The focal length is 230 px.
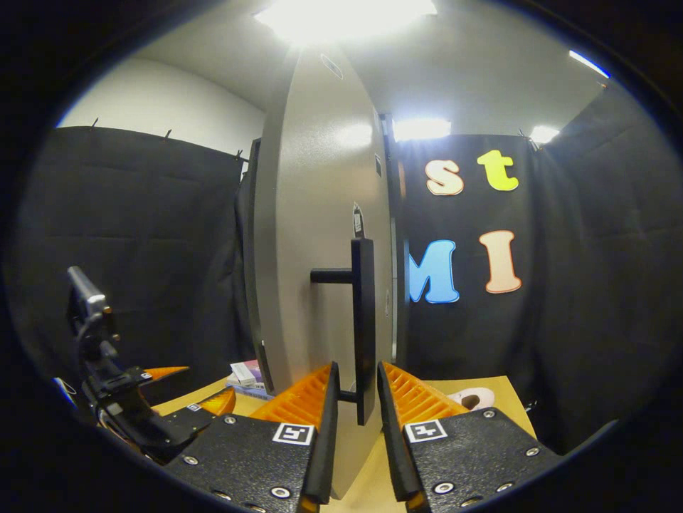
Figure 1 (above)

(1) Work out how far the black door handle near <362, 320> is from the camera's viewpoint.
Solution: 12.3 cm
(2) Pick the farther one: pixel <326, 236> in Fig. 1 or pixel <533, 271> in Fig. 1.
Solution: pixel <533, 271> in Fig. 1
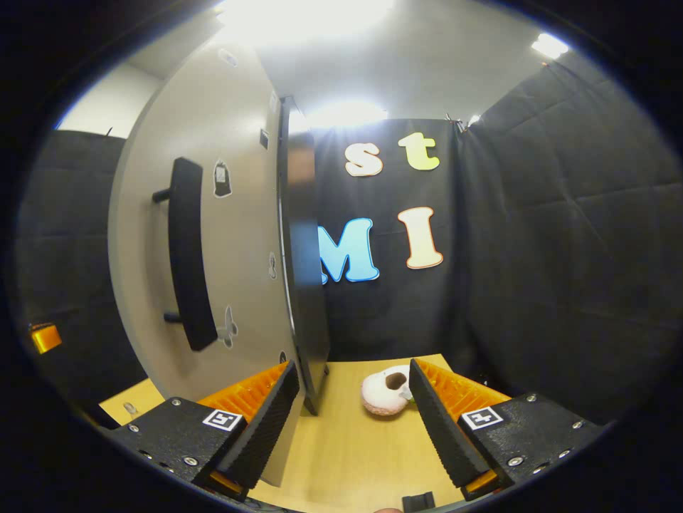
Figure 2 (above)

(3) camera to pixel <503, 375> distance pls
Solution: 55.4 cm
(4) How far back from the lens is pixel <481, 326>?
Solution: 69.0 cm
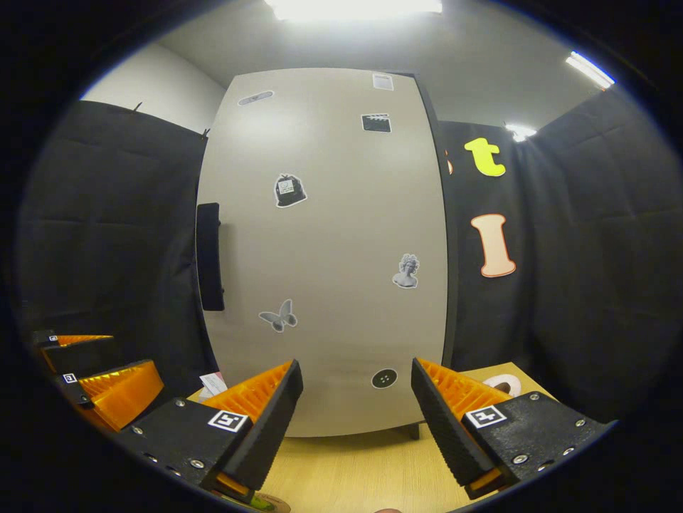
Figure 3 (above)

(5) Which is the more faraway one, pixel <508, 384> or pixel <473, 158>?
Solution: pixel <473, 158>
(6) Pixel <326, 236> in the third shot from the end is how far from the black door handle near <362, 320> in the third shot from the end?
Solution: 7.4 cm
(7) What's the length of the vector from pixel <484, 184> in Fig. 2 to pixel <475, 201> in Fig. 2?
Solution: 8.6 cm
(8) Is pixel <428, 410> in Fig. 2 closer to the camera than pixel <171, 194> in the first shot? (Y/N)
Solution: Y
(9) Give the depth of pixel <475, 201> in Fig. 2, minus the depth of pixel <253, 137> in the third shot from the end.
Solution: -87.4 cm
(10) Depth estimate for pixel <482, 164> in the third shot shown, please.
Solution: 78.4 cm
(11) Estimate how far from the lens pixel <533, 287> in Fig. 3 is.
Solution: 65.3 cm
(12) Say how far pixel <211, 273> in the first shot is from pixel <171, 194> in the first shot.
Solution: 51.1 cm
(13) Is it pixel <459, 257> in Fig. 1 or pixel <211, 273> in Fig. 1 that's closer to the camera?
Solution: pixel <459, 257> in Fig. 1
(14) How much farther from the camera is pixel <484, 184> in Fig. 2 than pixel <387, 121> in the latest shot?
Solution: 48.2 cm
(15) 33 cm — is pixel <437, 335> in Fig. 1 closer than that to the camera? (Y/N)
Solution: N
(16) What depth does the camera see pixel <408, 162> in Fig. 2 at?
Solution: 90.0 cm
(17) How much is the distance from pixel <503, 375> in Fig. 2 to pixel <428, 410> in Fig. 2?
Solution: 81.4 cm
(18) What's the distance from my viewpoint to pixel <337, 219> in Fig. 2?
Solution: 90.4 cm
